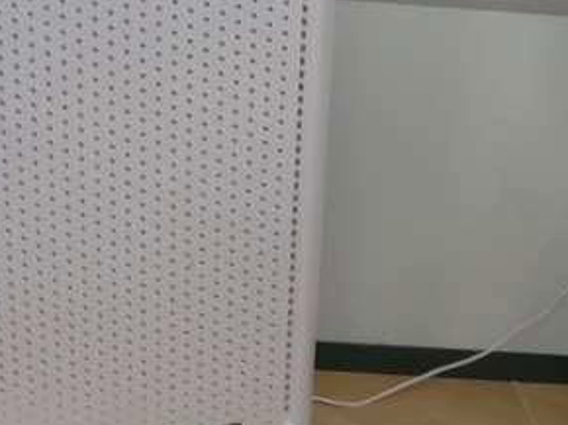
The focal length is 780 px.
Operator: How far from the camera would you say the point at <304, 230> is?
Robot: 35.4 inches.
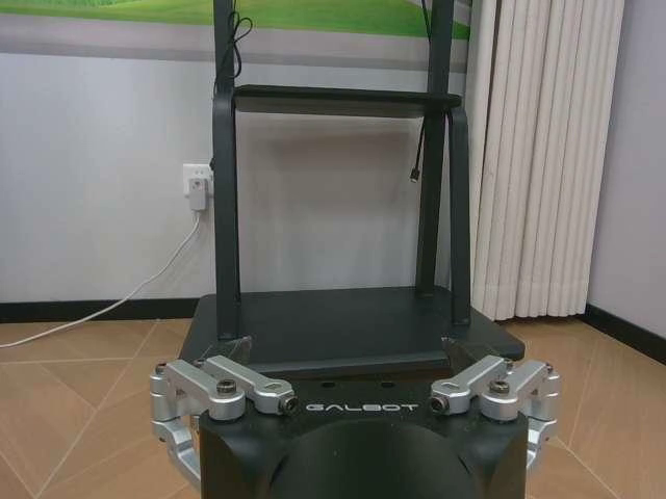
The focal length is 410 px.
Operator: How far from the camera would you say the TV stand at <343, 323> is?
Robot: 36.7 inches.
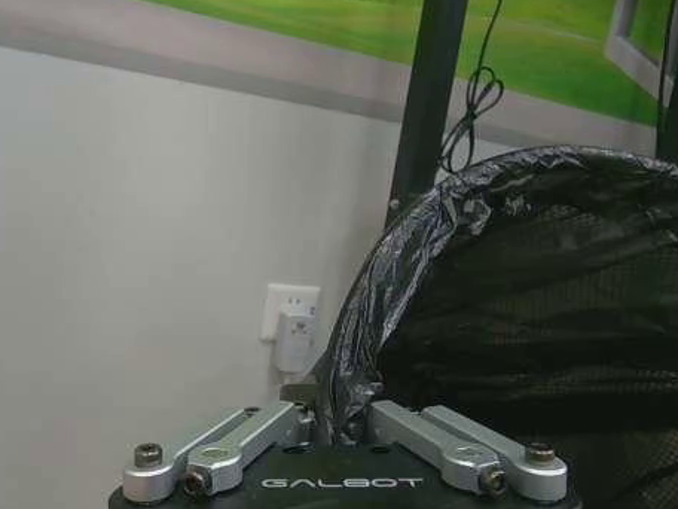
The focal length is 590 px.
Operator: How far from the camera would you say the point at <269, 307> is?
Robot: 32.9 inches.
